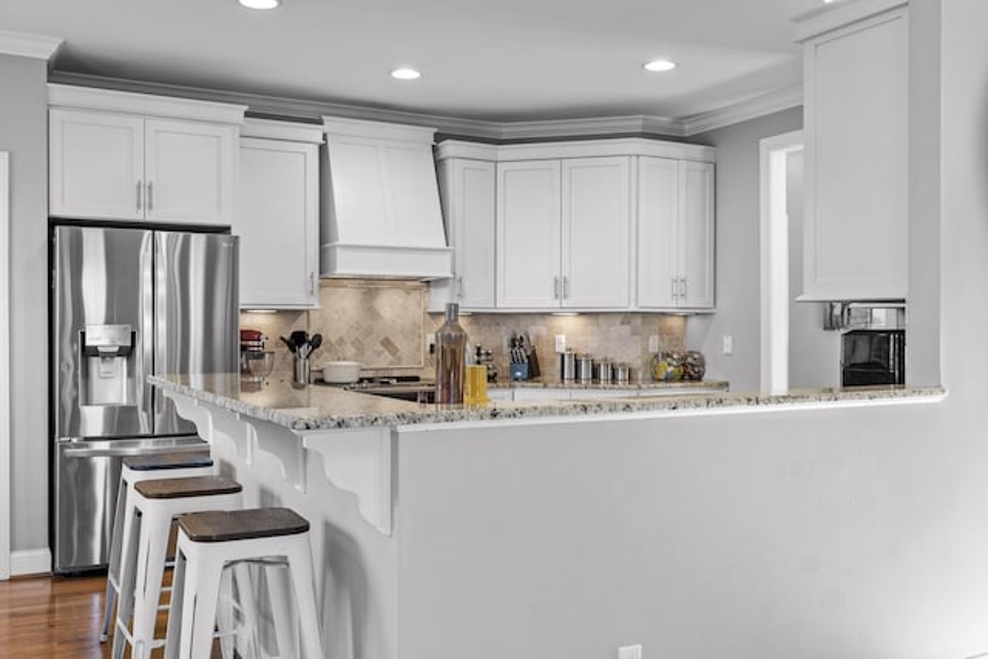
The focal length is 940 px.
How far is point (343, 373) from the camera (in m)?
5.48
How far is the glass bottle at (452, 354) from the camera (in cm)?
237.7
